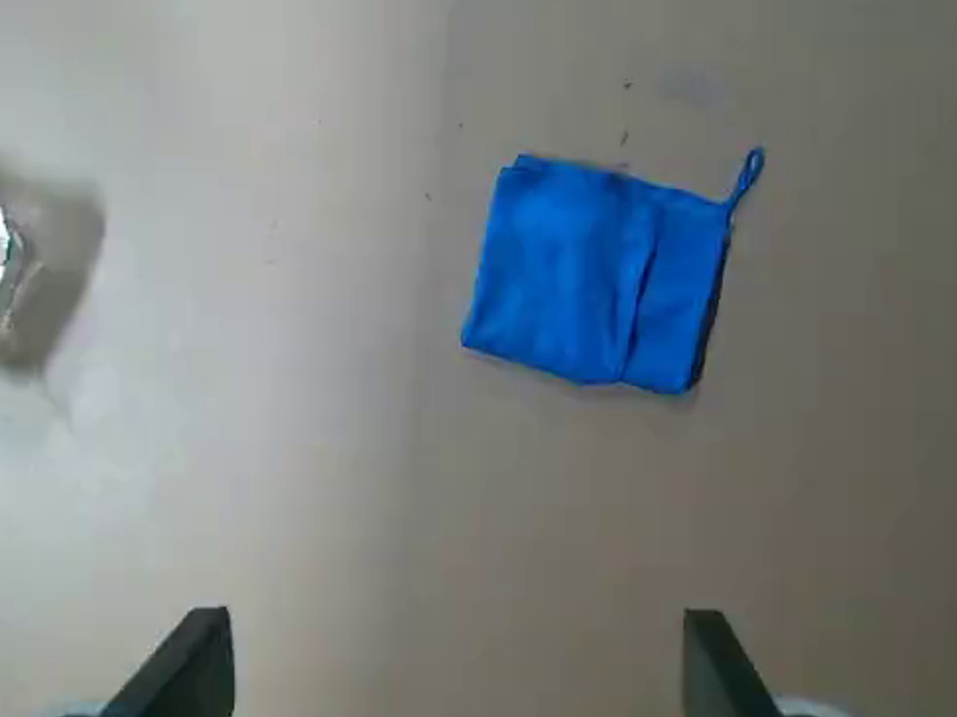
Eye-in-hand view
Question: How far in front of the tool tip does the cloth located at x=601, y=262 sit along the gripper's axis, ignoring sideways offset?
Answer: 40.0 cm

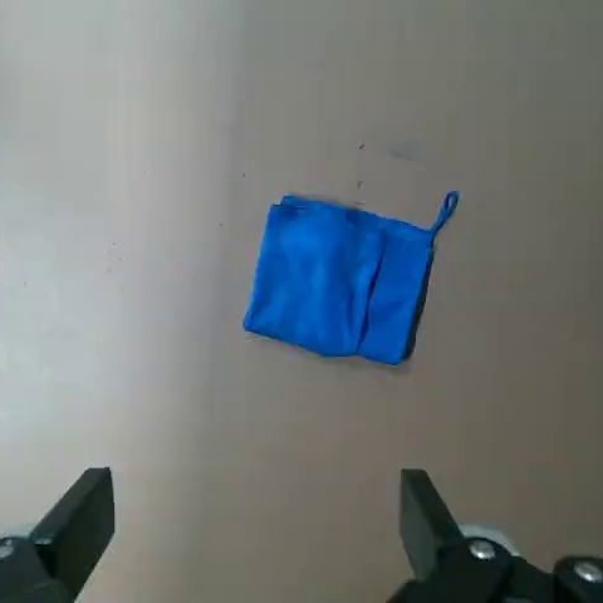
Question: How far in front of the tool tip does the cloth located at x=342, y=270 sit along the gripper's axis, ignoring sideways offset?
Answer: 34.3 cm

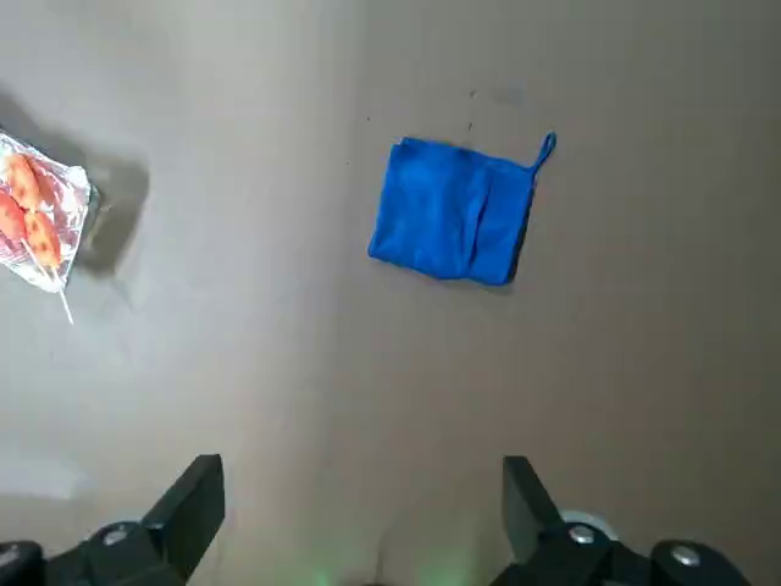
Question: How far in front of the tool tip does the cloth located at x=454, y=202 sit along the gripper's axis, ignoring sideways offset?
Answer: 40.8 cm

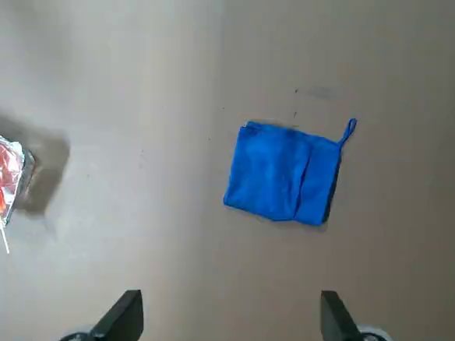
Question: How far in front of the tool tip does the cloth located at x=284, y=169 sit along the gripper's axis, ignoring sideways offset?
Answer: 34.3 cm

